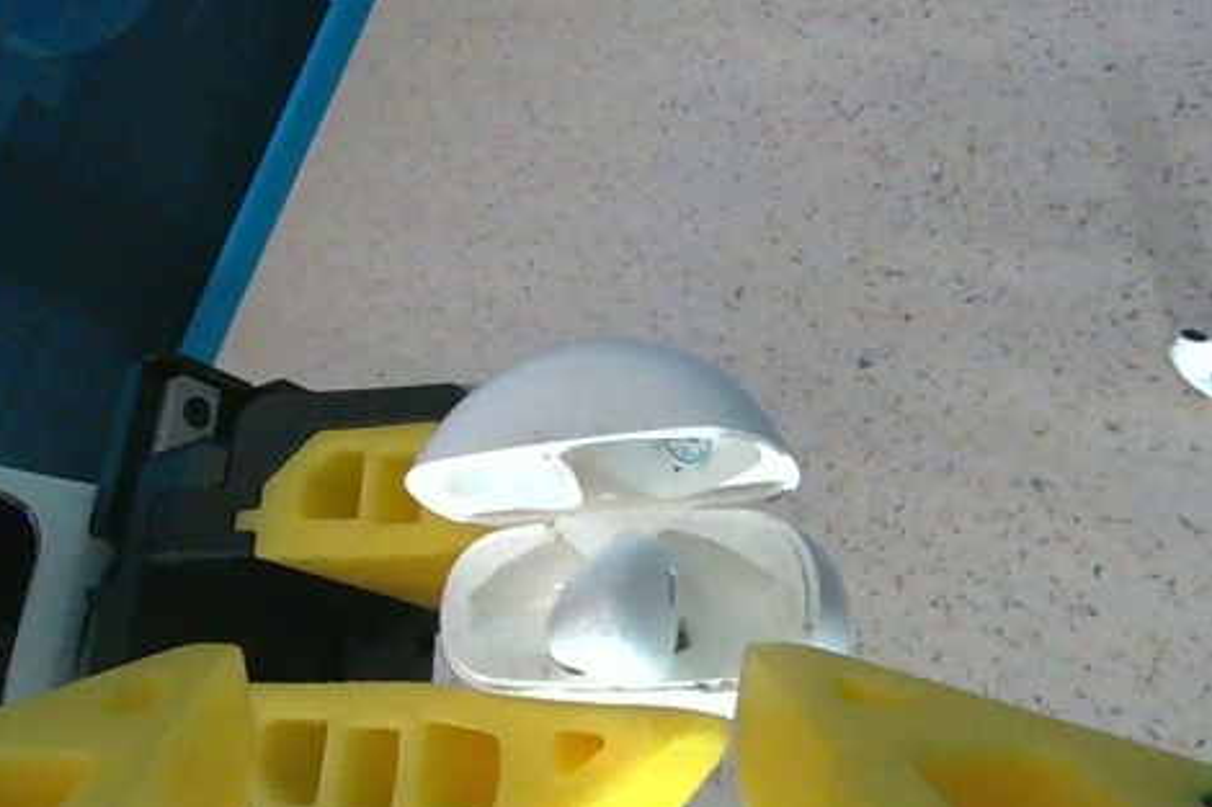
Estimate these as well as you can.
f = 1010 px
Input: If the lid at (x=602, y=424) were pushed toward the left edge of the photo, would it get horizontally farther from the earbud at (x=1202, y=357)? Answer in JSON.
Output: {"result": "yes"}
Input: If each half of the frame held a separate inventory, which half's inventory, left or right, would contain the earbud at (x=1202, y=357)? Answer in JSON.
Output: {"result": "right"}
Input: With a depth crop keeping only points closer than some threshold, which of the earbud at (x=1202, y=357) or the lid could be kept while the other is removed? Answer in JSON.
Output: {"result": "the lid"}
